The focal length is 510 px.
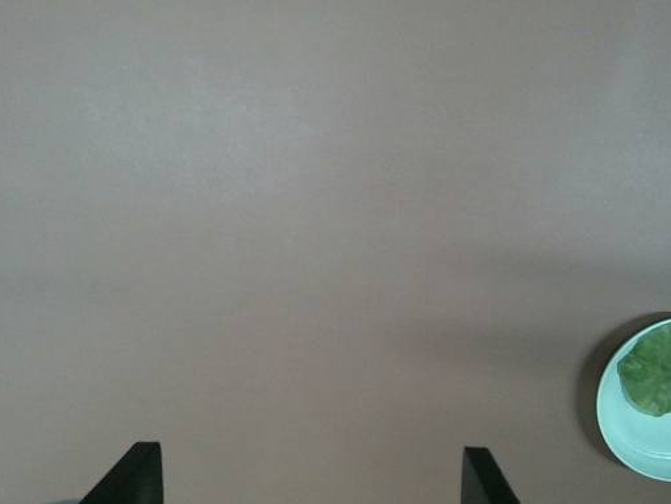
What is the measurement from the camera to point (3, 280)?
2.036ft

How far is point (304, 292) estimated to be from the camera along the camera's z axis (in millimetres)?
595

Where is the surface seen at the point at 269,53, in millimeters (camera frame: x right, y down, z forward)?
(-72, -215, 565)

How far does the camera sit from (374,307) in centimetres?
59.2

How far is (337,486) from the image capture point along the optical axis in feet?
2.046

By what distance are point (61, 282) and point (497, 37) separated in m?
0.571

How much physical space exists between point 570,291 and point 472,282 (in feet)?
0.365

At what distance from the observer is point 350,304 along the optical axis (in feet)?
1.947

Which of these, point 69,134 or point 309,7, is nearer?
point 309,7

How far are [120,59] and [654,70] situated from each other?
22.68 inches

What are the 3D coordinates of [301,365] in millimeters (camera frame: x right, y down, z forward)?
(-40, 136, 607)

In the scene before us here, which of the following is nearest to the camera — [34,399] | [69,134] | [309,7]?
[309,7]

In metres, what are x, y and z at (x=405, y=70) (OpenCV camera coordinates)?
(0.076, -0.194, 0.556)

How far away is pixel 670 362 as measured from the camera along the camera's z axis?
0.559 m

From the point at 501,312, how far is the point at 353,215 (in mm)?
205

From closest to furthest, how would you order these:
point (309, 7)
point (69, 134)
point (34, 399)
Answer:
point (309, 7) < point (69, 134) < point (34, 399)

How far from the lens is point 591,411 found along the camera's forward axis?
23.17 inches

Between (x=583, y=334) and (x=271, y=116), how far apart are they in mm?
433

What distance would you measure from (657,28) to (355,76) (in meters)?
0.317

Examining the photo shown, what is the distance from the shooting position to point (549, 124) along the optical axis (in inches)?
21.75

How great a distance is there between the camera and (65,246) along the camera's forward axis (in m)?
0.609

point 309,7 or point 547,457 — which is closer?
point 309,7

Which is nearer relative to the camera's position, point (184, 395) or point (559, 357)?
point (559, 357)
